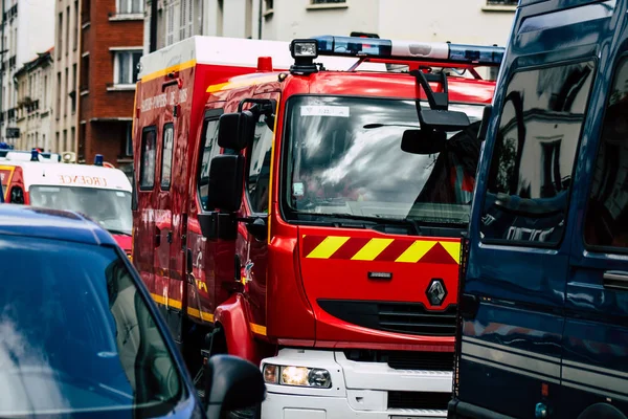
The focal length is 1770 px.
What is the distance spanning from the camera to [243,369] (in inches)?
233

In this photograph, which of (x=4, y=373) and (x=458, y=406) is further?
(x=458, y=406)

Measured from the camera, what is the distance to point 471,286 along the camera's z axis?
8415mm

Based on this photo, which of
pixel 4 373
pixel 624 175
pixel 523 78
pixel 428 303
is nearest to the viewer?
pixel 4 373

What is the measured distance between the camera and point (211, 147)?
42.8ft

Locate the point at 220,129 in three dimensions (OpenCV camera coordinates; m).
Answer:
(-0.61, -0.52, 11.54)

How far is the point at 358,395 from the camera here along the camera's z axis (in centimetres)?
1087

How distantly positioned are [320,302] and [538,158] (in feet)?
11.1

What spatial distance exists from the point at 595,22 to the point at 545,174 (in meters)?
0.72

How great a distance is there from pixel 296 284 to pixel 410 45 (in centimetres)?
217

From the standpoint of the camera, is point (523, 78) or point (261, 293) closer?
point (523, 78)

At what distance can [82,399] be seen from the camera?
17.7 ft

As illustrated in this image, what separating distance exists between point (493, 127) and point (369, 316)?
283 cm

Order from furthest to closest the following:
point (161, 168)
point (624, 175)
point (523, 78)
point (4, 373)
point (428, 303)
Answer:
point (161, 168)
point (428, 303)
point (523, 78)
point (624, 175)
point (4, 373)

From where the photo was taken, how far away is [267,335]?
11099 millimetres

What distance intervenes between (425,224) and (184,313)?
130 inches

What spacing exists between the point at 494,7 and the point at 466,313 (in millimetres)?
31881

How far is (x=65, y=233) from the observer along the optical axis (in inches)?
238

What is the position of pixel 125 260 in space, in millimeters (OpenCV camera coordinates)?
(-660, 177, 6187)

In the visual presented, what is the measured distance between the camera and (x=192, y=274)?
13.6 m

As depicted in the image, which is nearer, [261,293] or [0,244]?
[0,244]

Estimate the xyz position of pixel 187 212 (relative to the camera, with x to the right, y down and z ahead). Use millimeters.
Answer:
(-976, 20, 13719)

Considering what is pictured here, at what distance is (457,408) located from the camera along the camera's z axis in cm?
857
